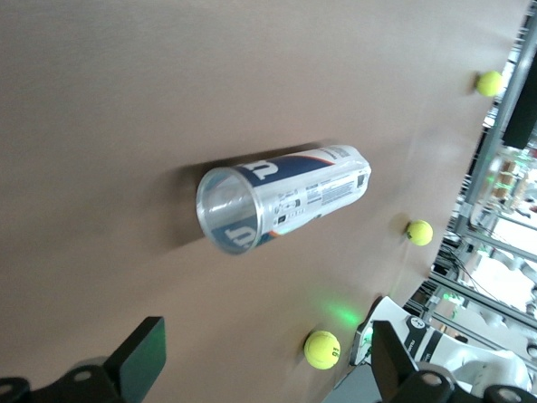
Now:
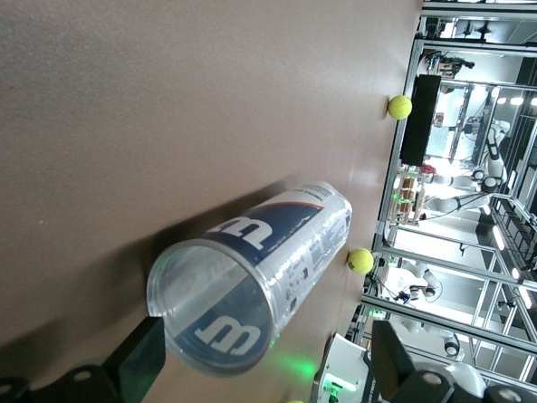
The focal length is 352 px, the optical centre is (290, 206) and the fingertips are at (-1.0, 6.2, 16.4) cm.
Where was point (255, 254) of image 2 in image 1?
[257, 181]
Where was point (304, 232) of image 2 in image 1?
[305, 176]
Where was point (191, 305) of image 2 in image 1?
[225, 213]
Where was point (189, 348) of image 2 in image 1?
[216, 237]
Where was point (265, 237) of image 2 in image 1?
[270, 173]
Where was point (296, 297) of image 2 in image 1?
[285, 216]
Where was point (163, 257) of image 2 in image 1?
[207, 176]
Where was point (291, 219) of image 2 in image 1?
[297, 166]
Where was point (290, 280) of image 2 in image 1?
[280, 202]
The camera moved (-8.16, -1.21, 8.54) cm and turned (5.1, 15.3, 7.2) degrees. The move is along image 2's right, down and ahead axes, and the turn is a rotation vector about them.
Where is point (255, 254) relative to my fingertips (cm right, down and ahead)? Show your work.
Match in image 1: (257, 181)
Lens distortion: small
Corrected for the turn = (257, 181) rotated by (-5.1, -15.3, -7.2) degrees = (157, 223)
Shift in x = 157 − 255 = -98 px
Pixels from centre = 157 − 290 = -133 px
Depth = (focal length × move right − pixels from centre × move ahead) ÷ shift = (352 × (-8.16) − (-133) × 8.54) ÷ (-98) = (-2872.32 − (-1135.82)) ÷ (-98) = -1736.5 ÷ (-98) = 17.7 cm
Right of the camera = (x − centre x) × depth ÷ focal length = (255 − 290) × 17.7 ÷ 352 = -1.8 cm
Down from the camera = (y − centre y) × depth ÷ focal length = (254 − 206) × 17.7 ÷ 352 = 2.4 cm
From the fingertips = (right, down, depth) − fingertips = (-1.8, 2.4, 17.7) − (-1.0, 6.2, 16.4) = (-0.8, -3.8, 1.3) cm
Between the fingers? no
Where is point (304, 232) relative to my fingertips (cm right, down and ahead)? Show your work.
Match in image 1: (305, 176)
Lens distortion: small
Corrected for the turn = (305, 176) rotated by (-5.1, -15.3, -7.2) degrees = (208, 211)
Shift in x = 208 − 304 = -96 px
Pixels from centre = 208 − 290 = -82 px
Depth = (focal length × move right − pixels from centre × move ahead) ÷ shift = (352 × (-8.16) − (-82) × 8.54) ÷ (-96) = (-2872.32 − (-700.28)) ÷ (-96) = -2172.04 ÷ (-96) = 22.6 cm
Right of the camera = (x − centre x) × depth ÷ focal length = (304 − 290) × 22.6 ÷ 352 = 0.9 cm
Down from the camera = (y − centre y) × depth ÷ focal length = (232 − 206) × 22.6 ÷ 352 = 1.7 cm
From the fingertips = (right, down, depth) − fingertips = (0.9, 1.7, 22.6) − (-1.0, 6.2, 16.4) = (1.9, -4.5, 6.2) cm
Between the fingers? no
